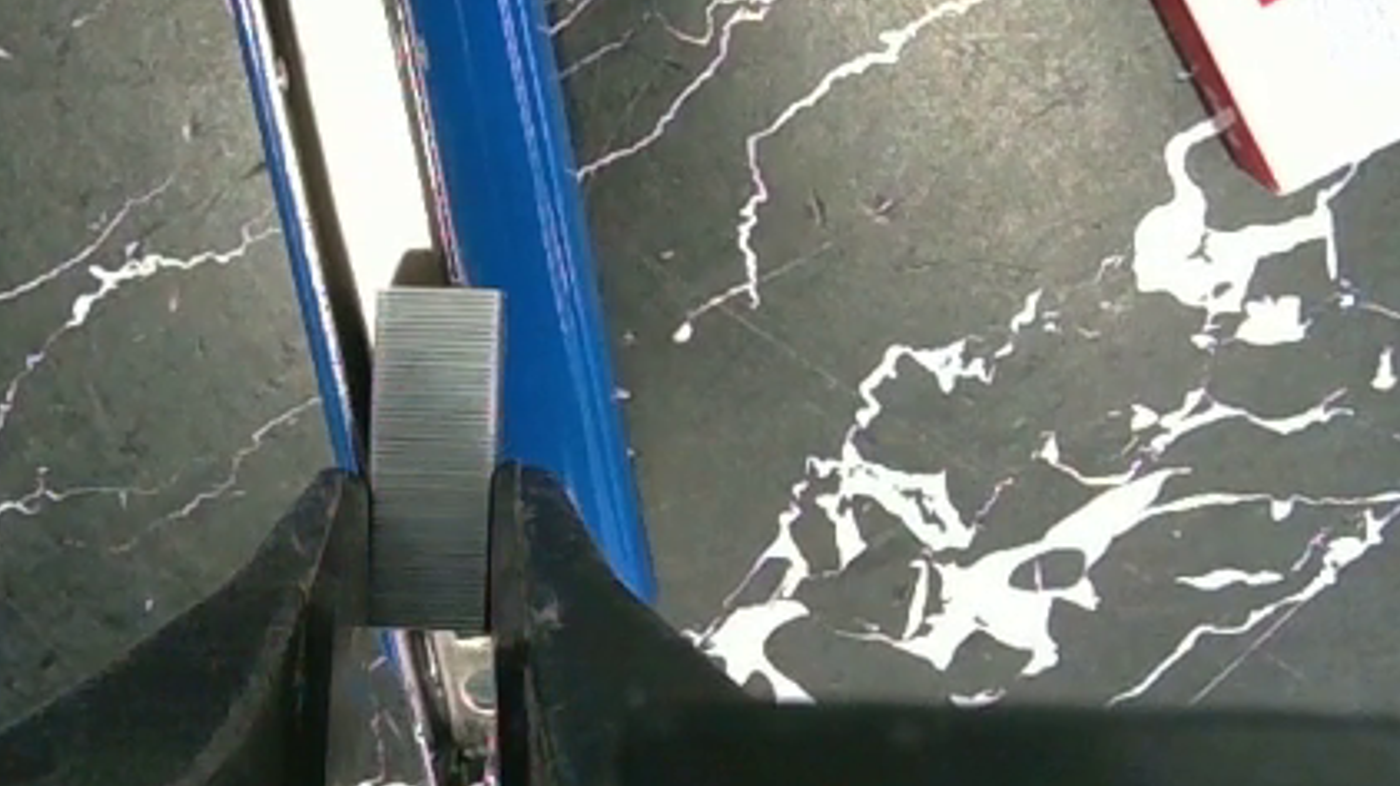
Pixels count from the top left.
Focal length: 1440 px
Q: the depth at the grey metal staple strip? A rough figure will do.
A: 14cm
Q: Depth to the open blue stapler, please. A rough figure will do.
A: 16cm
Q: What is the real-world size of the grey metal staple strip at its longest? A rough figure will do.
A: 3cm
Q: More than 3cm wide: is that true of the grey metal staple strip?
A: no
